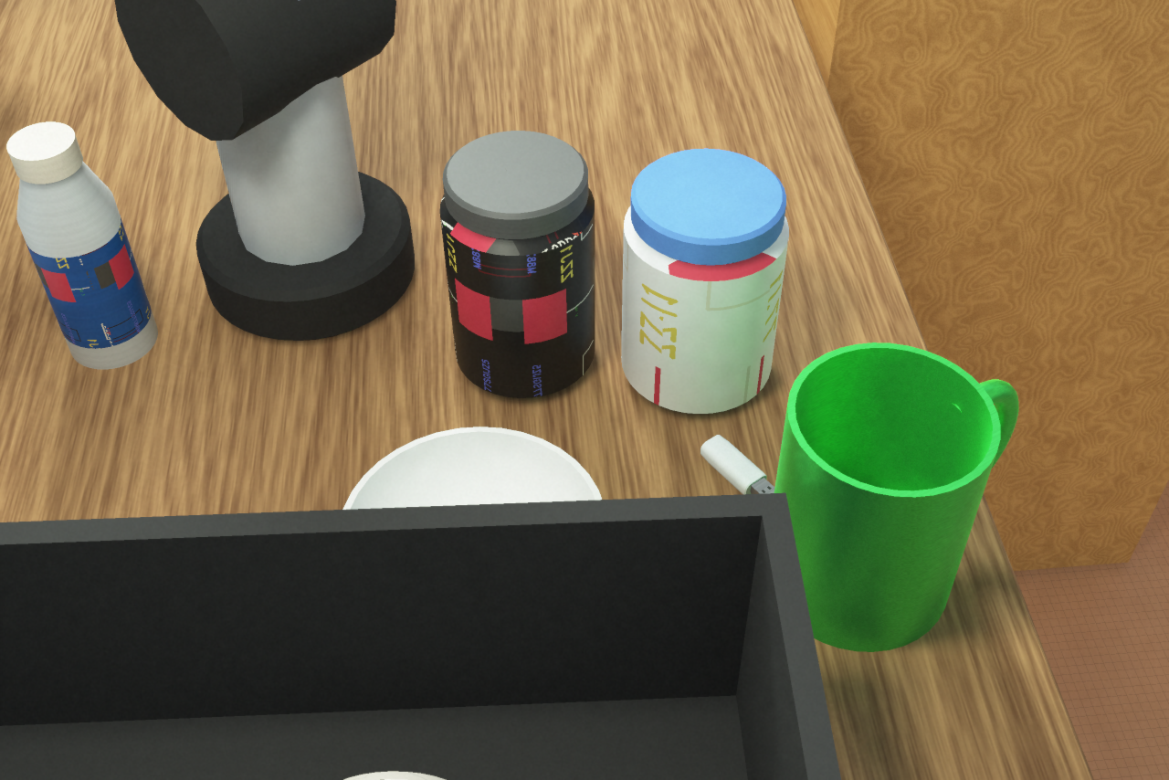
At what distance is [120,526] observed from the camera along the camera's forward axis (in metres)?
0.446

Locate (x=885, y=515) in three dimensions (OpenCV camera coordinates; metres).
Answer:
(0.111, 0.047, 0.484)

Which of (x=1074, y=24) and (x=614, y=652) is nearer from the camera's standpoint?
(x=614, y=652)

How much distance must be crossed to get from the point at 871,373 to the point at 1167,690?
1181mm

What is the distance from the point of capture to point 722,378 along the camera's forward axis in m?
0.620

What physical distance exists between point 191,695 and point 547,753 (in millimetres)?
142

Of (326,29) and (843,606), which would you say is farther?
(326,29)

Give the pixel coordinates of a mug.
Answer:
(896,442)

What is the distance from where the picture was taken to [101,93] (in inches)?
33.22

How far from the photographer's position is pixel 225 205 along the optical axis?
0.706m

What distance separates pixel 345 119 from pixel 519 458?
19.3 cm

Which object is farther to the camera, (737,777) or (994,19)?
(994,19)

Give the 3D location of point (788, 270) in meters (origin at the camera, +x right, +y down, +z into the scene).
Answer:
(0.112, -0.066, 0.718)

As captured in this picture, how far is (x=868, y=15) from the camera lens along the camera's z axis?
1.048 metres

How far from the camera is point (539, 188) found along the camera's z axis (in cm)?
57.9

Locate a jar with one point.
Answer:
(702, 279)

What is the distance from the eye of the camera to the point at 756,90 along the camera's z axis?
84.0 cm

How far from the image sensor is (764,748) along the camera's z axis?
1.507 ft

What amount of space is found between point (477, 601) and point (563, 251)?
0.590 feet
